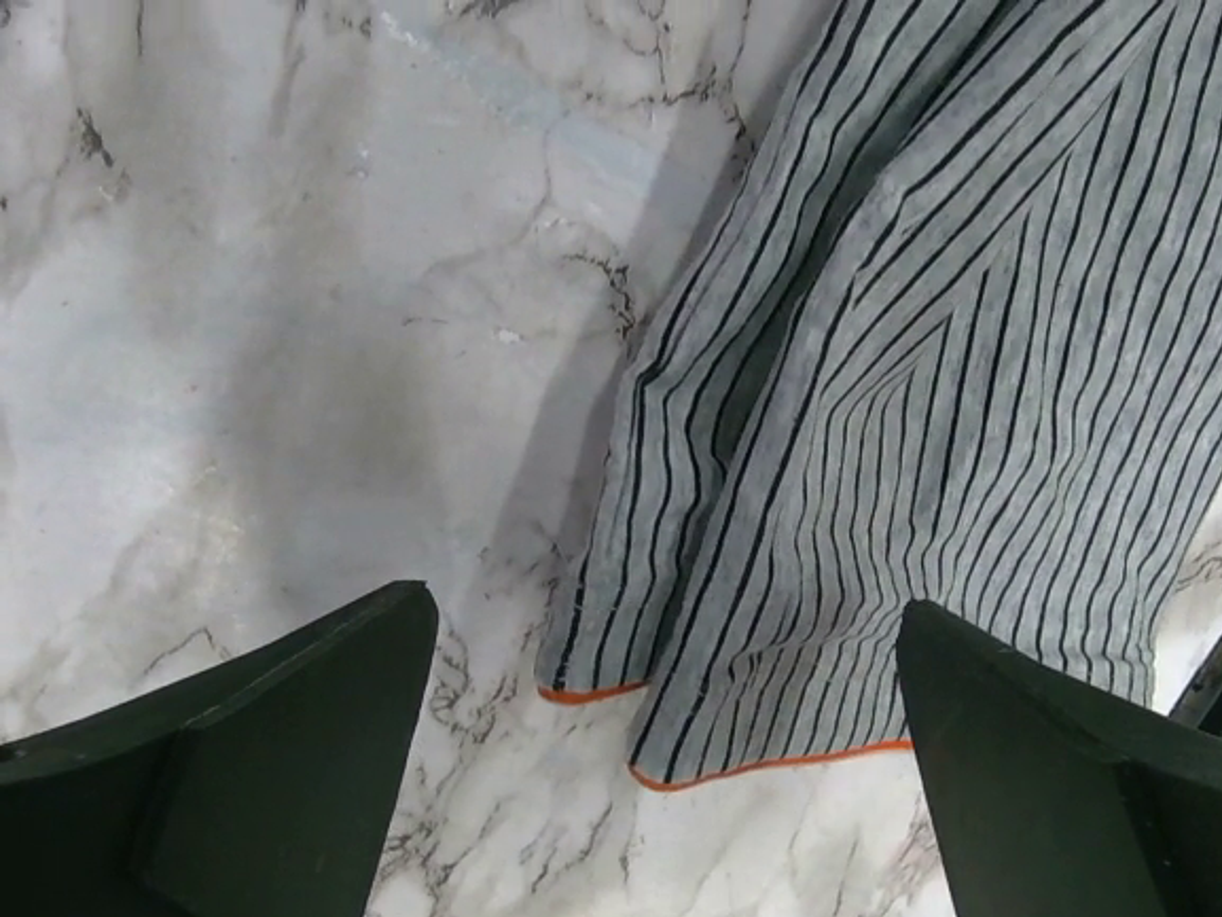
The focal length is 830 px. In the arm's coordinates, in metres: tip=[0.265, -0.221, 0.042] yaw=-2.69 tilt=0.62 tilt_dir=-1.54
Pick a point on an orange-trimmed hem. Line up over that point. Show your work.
Orange-trimmed hem: pixel (886, 746)
Going straight down, the gripper lands at: (633, 597)
Offset right in the image ≈ 0.067 m
Offset up in the image ≈ -0.055 m
Image right, in the arm's axes = (cos(yaw), sin(yaw)) = (cos(-2.69), sin(-2.69)) = (-0.900, -0.436)
Image up, in the arm's axes = (-sin(yaw), cos(yaw)) = (0.436, -0.900)
Move = offset right × image right + offset up × image up = 0.067 × (-0.900, -0.436) + (-0.055) × (0.436, -0.900) = (-0.084, 0.020) m
Goal = tip + move = (0.265, -0.221) + (-0.084, 0.020) = (0.181, -0.201) m
Length of the move = √((-0.084)² + 0.020²) = 0.086 m
Lined up already (within 0.02 m)? 0.086 ≥ 0.02, so no
